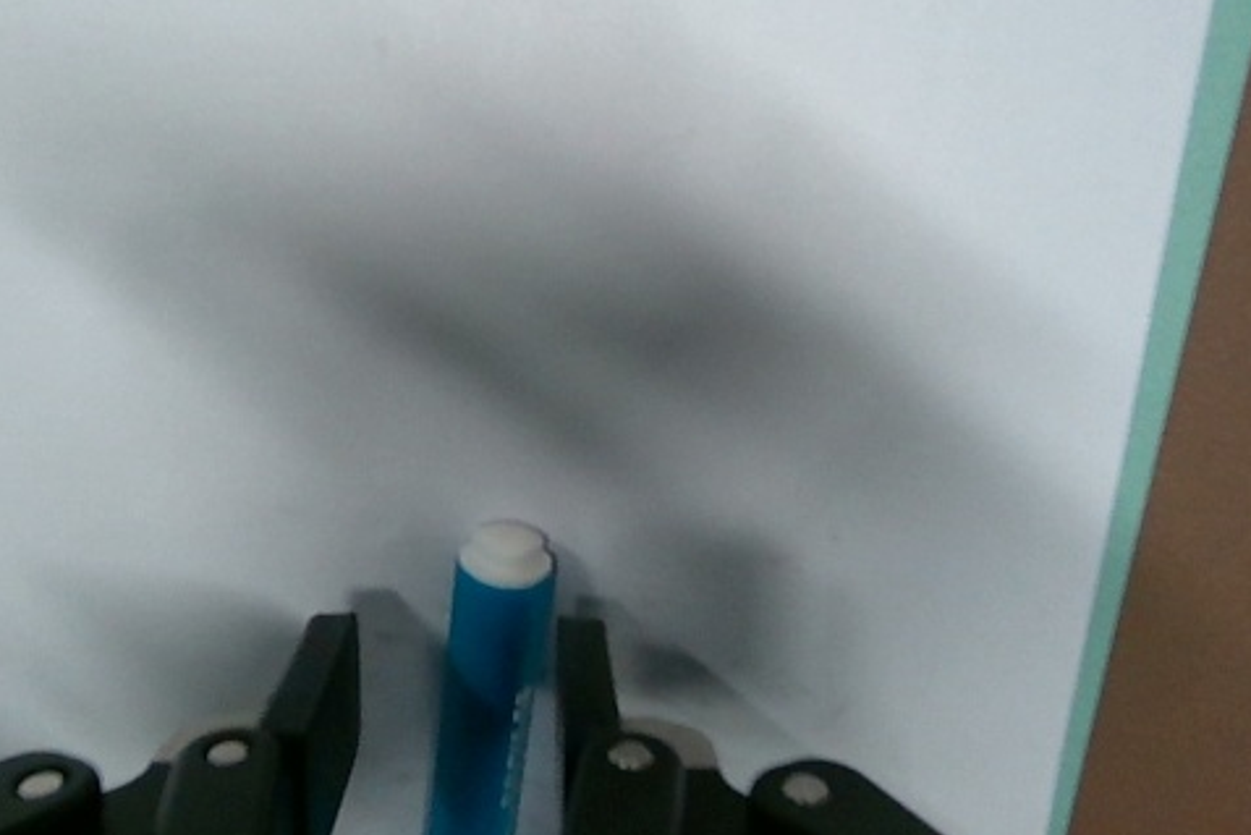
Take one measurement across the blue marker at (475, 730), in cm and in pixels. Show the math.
Real size ≈ 1.4 cm
Opposite edges: (441, 727), (527, 736)
Apparent size = √((527 − 441)² + (736 − 727)²) = 86 px
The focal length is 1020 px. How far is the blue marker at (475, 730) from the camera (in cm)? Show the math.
Depth = focal length × real size / apparent size = 1020 × 1.4 / 86 = 16.6 cm
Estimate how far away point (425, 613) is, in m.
0.17
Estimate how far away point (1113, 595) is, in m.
0.17
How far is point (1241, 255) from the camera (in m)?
0.15
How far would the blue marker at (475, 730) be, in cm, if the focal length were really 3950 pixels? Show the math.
Depth = focal length × real size / apparent size = 3950 × 1.4 / 86 = 64.3 cm
